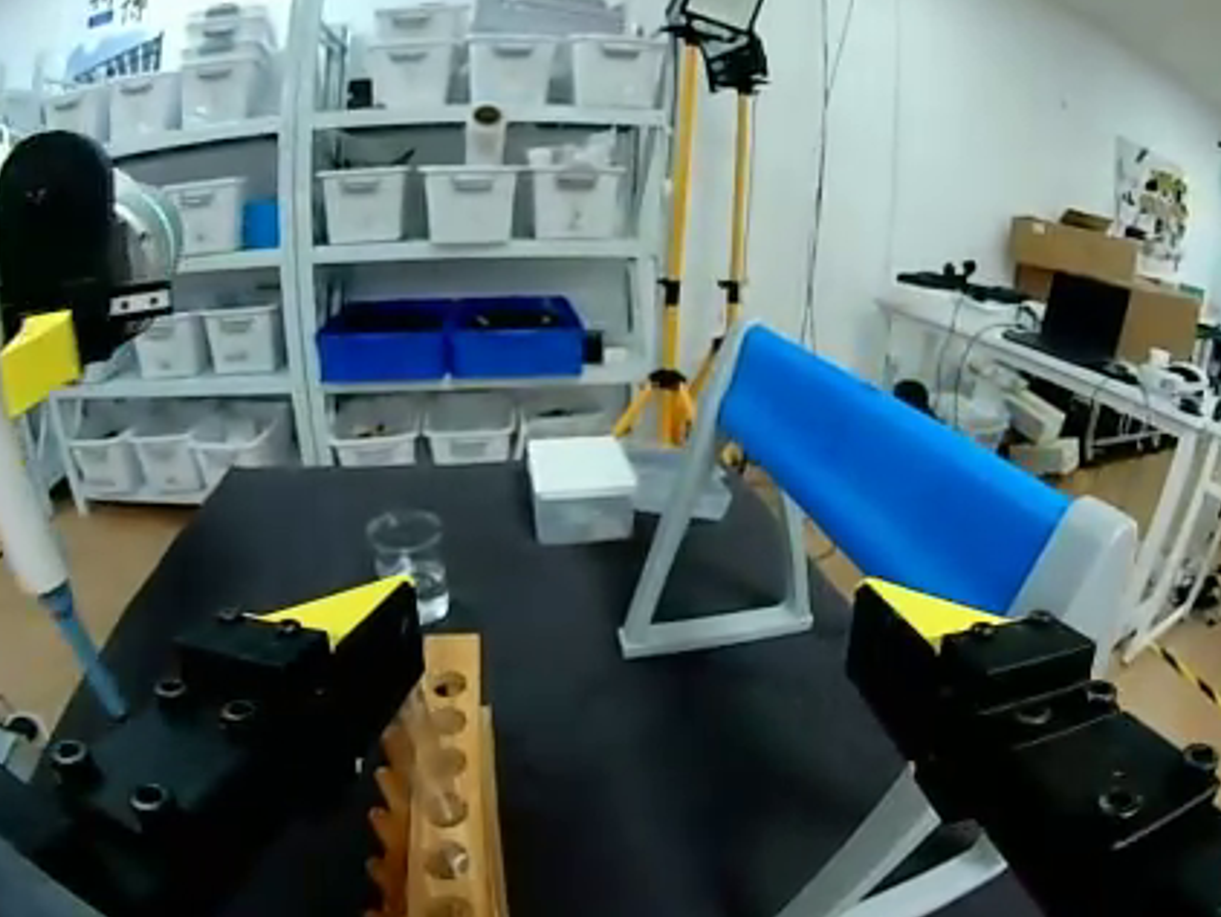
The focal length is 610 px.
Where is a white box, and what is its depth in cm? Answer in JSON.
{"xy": [577, 487], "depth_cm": 60.1}
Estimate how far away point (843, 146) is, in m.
2.528
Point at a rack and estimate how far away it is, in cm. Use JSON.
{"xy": [449, 840], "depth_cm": 20.4}
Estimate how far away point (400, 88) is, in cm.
167.7
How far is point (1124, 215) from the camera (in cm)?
307.3
